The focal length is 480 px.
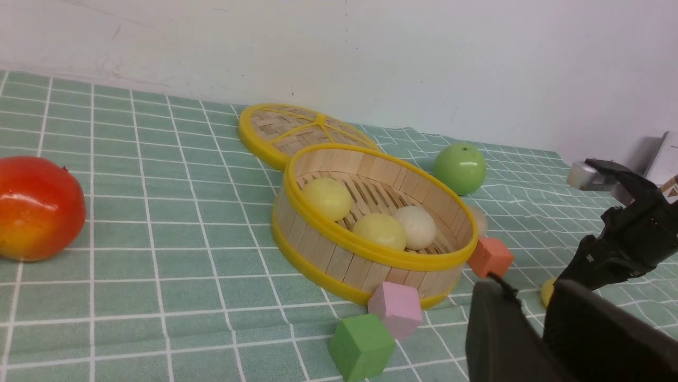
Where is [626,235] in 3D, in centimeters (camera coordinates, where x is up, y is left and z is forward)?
(-3.7, -27.4, 46.1)

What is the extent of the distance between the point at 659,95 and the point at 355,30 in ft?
2.837

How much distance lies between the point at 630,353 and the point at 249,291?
1.181ft

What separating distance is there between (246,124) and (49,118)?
0.235m

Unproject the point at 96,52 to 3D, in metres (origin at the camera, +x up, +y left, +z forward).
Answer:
(0.194, 0.328, 0.646)

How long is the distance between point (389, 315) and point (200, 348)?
15.4cm

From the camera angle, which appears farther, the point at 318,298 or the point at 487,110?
the point at 487,110

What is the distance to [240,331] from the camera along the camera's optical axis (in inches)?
14.80

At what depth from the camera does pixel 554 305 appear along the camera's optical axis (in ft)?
0.356

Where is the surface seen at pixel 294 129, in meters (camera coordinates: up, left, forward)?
(0.099, 0.068, 0.702)

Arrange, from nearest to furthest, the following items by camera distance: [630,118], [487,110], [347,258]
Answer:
[347,258] → [487,110] → [630,118]

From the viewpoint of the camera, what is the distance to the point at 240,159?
2.014 feet

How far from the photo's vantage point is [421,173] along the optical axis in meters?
0.618

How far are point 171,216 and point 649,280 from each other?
67.9 centimetres

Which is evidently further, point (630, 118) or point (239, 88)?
point (630, 118)

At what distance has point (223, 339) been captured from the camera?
36.3 centimetres

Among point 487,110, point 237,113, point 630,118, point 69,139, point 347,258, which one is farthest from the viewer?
point 630,118

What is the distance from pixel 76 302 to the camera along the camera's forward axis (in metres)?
0.347

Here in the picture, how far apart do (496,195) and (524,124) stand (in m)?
0.331

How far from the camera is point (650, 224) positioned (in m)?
0.445

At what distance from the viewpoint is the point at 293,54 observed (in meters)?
0.756

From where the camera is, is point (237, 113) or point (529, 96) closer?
point (237, 113)

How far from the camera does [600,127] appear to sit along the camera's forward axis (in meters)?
1.170
